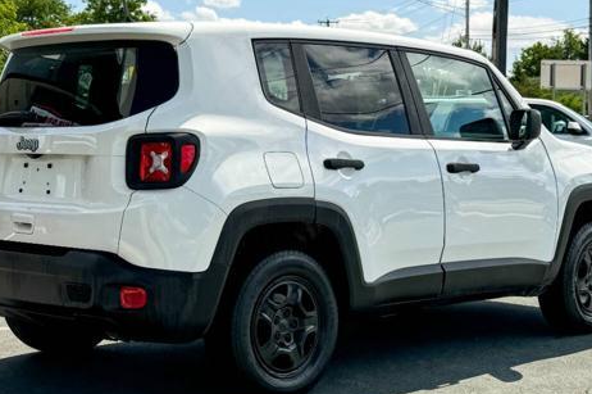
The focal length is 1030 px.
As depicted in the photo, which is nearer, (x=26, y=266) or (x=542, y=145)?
(x=26, y=266)

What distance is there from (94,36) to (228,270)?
4.40 feet

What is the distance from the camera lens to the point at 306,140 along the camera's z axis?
17.2 feet

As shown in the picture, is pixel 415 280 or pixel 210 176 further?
pixel 415 280

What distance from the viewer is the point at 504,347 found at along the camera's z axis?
6.75m

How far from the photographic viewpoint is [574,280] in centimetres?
698

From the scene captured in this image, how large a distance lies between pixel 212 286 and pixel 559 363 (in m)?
2.56

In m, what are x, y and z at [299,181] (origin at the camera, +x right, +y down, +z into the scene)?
(0.02, -0.08, 5.15)

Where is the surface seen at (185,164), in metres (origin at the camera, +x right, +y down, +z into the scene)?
(-0.51, -0.15, 4.73)

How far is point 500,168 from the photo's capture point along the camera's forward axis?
6295 millimetres

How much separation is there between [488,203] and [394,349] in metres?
1.16

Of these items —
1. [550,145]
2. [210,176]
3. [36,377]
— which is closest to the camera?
[210,176]

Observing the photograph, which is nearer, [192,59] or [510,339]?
[192,59]

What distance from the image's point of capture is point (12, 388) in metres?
5.49

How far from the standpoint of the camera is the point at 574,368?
20.2ft

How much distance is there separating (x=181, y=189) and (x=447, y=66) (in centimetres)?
230

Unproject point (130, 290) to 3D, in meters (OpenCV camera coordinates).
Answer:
(-0.75, 0.43, 4.67)

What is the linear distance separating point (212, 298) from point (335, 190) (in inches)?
36.5

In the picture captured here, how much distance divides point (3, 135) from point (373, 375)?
245 centimetres

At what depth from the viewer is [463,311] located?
810 centimetres

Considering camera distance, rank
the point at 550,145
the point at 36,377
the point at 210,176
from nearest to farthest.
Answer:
the point at 210,176 → the point at 36,377 → the point at 550,145

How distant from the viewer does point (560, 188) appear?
672 cm

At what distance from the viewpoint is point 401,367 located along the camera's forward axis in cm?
612
